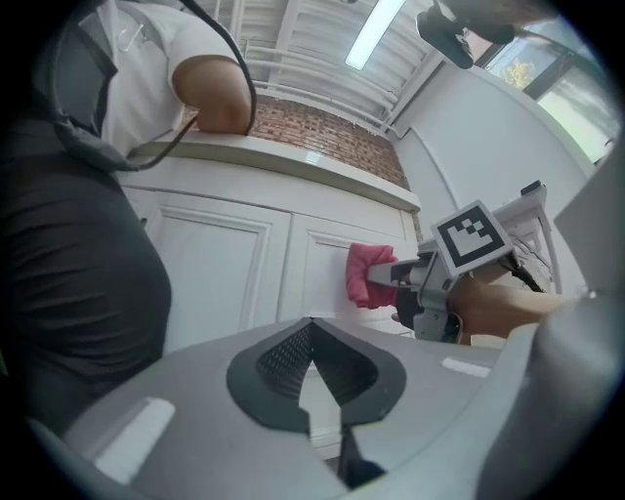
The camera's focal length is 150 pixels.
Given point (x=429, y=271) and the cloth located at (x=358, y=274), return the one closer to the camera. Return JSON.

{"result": "point (x=429, y=271)"}

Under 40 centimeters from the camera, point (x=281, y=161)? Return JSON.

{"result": true}

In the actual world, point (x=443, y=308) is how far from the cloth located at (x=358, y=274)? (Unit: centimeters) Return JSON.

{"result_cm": 12.5}

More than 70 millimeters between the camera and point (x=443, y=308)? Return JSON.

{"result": true}

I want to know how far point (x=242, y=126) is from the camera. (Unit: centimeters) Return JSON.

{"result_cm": 22.3}

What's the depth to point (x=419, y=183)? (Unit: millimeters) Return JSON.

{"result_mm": 1273}

